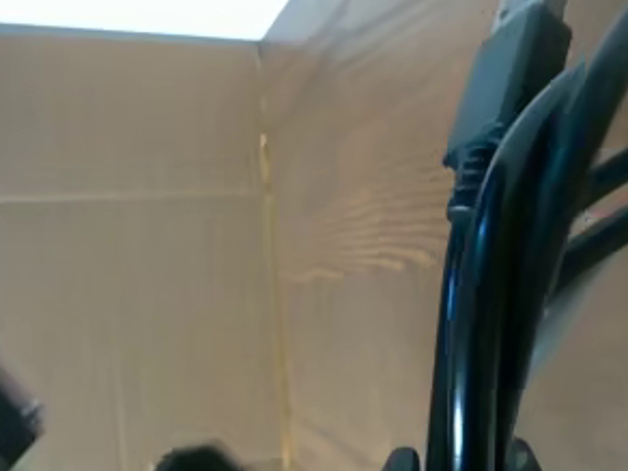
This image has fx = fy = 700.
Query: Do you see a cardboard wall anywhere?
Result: Yep.
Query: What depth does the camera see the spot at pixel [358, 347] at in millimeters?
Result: About 728 millimetres.
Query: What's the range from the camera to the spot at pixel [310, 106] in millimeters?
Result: About 834 millimetres.
